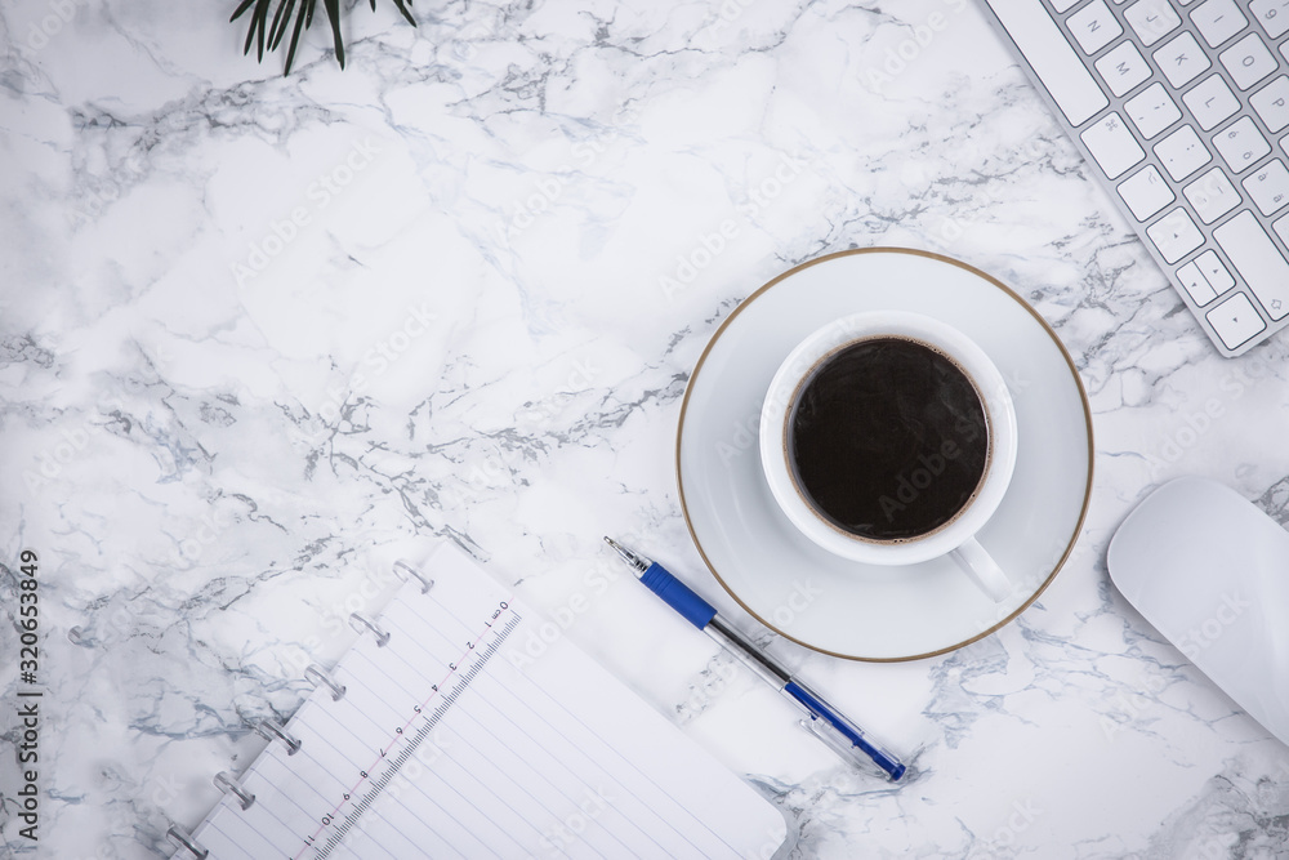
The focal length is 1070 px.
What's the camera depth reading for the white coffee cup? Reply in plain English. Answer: 37.1 centimeters.
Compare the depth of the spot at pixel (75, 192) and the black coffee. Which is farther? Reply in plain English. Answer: The spot at pixel (75, 192).
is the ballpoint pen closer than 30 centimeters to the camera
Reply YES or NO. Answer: NO
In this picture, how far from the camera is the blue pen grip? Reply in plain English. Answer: The blue pen grip sits about 42.4 centimeters away.
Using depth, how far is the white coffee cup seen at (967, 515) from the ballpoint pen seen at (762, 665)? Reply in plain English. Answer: ~10.6 centimeters
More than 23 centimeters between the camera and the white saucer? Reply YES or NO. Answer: YES
